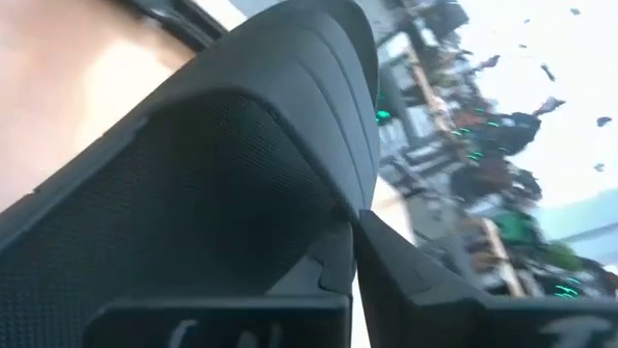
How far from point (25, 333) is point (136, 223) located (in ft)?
0.11

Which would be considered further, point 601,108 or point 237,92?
point 601,108

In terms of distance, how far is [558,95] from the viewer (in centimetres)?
346.3

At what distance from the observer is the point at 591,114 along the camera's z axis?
11.033 ft

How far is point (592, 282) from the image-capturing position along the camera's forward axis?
2607 mm

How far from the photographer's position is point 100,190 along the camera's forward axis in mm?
84

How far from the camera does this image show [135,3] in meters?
0.37

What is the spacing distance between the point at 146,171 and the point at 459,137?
135.98 inches

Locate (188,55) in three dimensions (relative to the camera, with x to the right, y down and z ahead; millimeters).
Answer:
(-151, -148, 422)

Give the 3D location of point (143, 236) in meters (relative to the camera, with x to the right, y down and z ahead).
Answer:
(-0.046, 0.017, 0.095)

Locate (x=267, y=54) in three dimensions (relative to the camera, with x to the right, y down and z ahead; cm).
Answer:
(-1.3, -3.7, 10.6)

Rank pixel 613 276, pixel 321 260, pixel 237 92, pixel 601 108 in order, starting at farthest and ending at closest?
pixel 601 108 > pixel 613 276 > pixel 237 92 > pixel 321 260

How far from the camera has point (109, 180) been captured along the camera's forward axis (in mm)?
85

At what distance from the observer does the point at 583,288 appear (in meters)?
2.60

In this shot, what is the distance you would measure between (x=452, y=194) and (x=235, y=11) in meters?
3.86

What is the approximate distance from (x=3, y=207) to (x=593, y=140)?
441.4 centimetres

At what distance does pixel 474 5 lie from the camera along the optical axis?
146.97 inches

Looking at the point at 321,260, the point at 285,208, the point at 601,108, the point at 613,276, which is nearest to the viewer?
the point at 321,260

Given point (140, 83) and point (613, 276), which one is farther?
point (613, 276)

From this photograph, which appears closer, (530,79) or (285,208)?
(285,208)

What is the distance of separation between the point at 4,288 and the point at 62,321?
0.62 inches

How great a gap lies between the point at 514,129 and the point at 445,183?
92.4cm

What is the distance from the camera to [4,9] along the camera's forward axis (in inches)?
10.29
